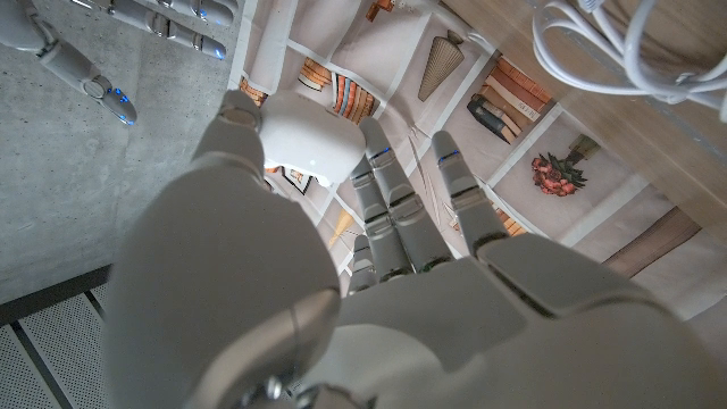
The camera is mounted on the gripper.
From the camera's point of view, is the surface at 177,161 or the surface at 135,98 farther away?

the surface at 177,161

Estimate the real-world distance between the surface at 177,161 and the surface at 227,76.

40.8 cm

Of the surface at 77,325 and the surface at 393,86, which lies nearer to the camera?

the surface at 393,86

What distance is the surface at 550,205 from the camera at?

52.0 cm

